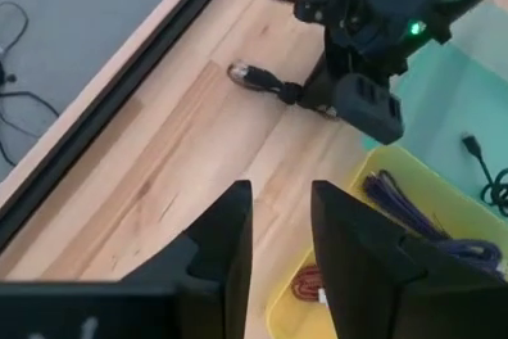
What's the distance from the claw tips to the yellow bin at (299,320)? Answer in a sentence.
From the end effector fingertips to the yellow bin at (299,320) it is 302mm.
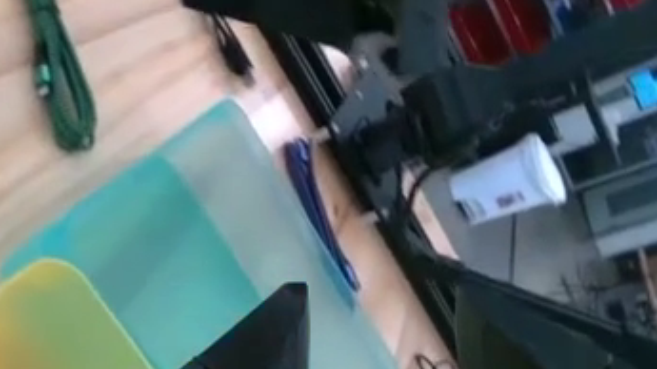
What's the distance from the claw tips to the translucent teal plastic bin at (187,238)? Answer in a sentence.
From the end effector fingertips to the translucent teal plastic bin at (187,238) it is 334mm.
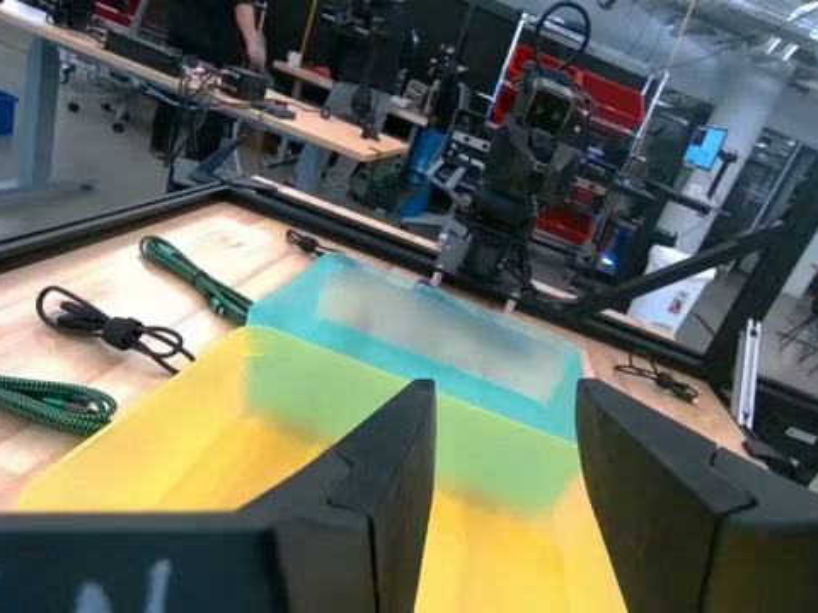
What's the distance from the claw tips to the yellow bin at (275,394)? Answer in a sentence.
From the end effector fingertips to the yellow bin at (275,394) it is 287mm.
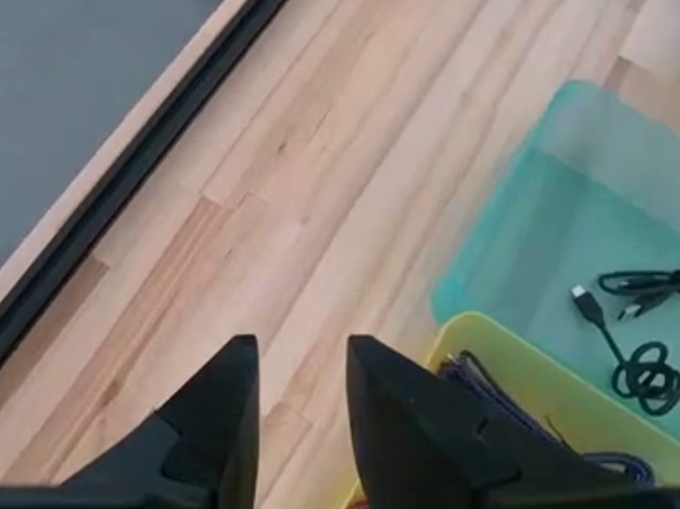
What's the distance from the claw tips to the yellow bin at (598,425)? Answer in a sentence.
From the end effector fingertips to the yellow bin at (598,425) it is 329mm.
